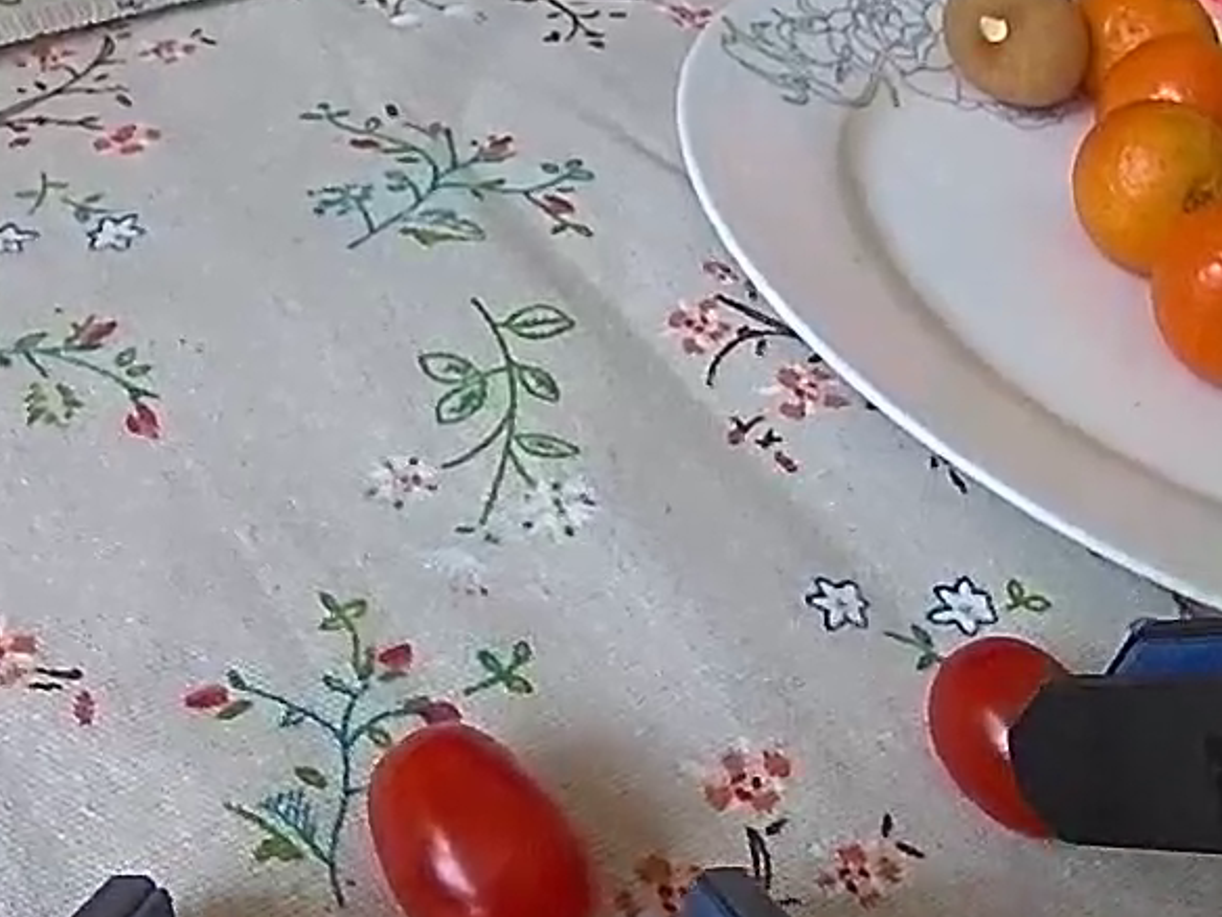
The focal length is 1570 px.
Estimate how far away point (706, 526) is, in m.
0.213
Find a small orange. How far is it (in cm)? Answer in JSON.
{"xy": [1187, 72], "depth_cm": 26.3}
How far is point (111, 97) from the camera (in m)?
0.282
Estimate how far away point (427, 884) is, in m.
0.163
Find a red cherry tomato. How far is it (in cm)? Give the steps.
Location: (478, 857)
Edge pixels: (402, 911), (553, 803)
Apparent size = √((553 - 402)² + (911 - 803)²) = 186 px
Actual size ≈ 2.0 cm
Depth = focal length · actual size / apparent size = 1570 · 2.0 / 186 = 16.9 cm
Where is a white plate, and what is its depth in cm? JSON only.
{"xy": [896, 214], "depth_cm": 26.2}
